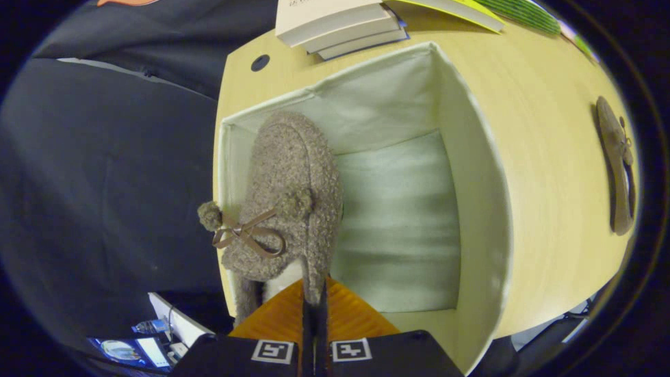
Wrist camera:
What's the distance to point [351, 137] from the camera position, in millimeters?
About 240 millimeters
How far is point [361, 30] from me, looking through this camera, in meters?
About 0.258 meters
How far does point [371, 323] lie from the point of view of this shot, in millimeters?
About 82 millimeters
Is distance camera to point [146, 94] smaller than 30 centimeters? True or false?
False
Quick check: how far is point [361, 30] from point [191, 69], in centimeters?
About 67.5 centimeters
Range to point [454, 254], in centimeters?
About 23.1 centimeters
